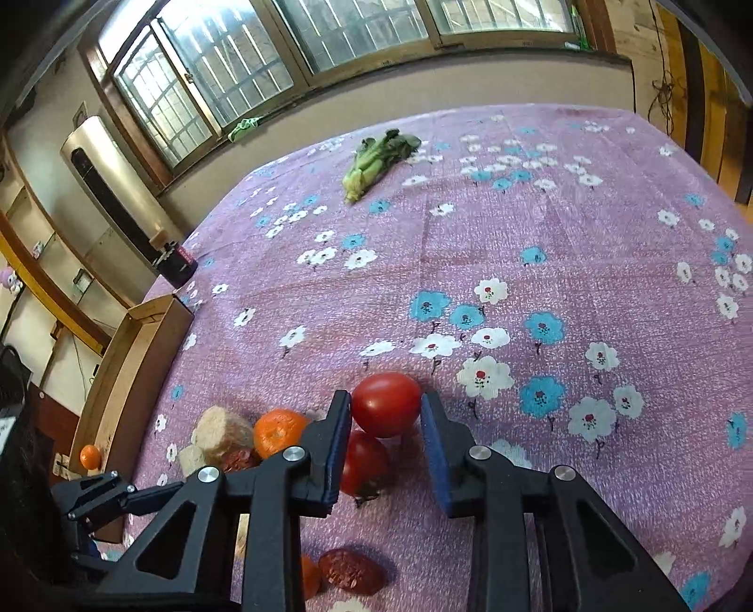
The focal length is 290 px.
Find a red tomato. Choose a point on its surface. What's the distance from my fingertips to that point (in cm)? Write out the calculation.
Where the fingertips would meet: at (386, 404), depth ≈ 12.9 cm
Red tomato: at (385, 406), depth ≈ 11.9 cm
Forward = object depth - fingertip depth = 11.9 - 12.9 = -1.0 cm
Right of the fingertips ≈ -0.1 cm
Down from the fingertips ≈ -0.2 cm
Distance = √(forward² + right² + down²) = √((-1.0)² + (-0.1)² + (-0.2)²) = 1.0 cm
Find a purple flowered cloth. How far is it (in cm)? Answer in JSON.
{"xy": [573, 264], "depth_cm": 16.0}
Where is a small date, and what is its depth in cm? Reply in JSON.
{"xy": [348, 570], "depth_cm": 9.1}
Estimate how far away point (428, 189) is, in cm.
26.6
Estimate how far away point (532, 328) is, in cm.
14.7
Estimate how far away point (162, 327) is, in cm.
24.5
